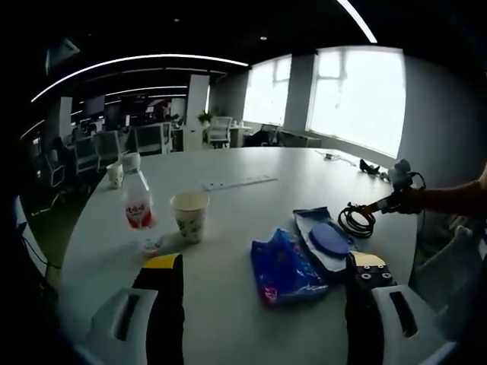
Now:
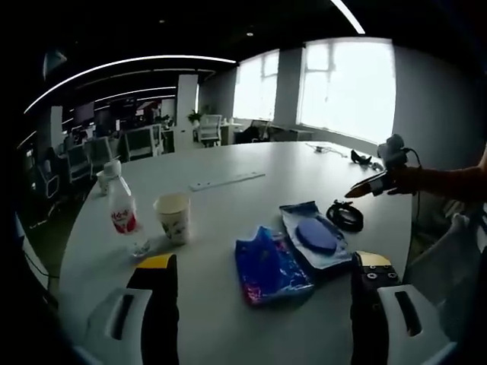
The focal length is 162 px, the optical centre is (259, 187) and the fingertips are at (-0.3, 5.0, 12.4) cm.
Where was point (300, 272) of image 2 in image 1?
[315, 274]
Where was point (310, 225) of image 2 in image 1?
[323, 230]
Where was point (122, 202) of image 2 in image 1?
[139, 196]
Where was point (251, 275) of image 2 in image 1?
[268, 275]
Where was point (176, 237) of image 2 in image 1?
[191, 235]
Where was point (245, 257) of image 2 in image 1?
[261, 258]
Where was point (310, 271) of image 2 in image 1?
[325, 274]
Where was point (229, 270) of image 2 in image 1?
[245, 270]
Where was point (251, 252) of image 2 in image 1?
[267, 253]
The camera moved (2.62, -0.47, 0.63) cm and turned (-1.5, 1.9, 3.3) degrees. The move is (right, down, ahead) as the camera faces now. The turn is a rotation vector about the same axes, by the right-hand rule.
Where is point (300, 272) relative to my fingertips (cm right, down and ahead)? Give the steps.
Match in image 1: (315, 274)
Lens distortion: too large to triangulate
Estimated depth ≈ 22.8 cm
Right of the camera ≈ 6.7 cm
Down from the camera ≈ 13.7 cm
From the fingertips = (right, down, depth) - fingertips = (6.7, 13.7, 22.8) - (-0.3, 5.0, 12.4) = (7.0, 8.7, 10.4) cm
Would the fingertips close on that exact spot? no
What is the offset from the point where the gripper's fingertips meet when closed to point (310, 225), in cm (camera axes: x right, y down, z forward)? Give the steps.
Match in image 1: (323, 230)
Lens distortion: small
Corrected for the turn = (323, 230) rotated by (1.5, -1.9, -3.3) degrees = (319, 221)
Parallax in x = 319 - 310 = 9 px, too small to triangulate
Estimated depth ≈ 33.7 cm
Right of the camera ≈ 11.3 cm
Down from the camera ≈ 8.4 cm
From the fingertips = (right, down, depth) - fingertips = (11.3, 8.4, 33.7) - (-0.3, 5.0, 12.4) = (11.6, 3.4, 21.3) cm
Would the fingertips close on that exact spot? no
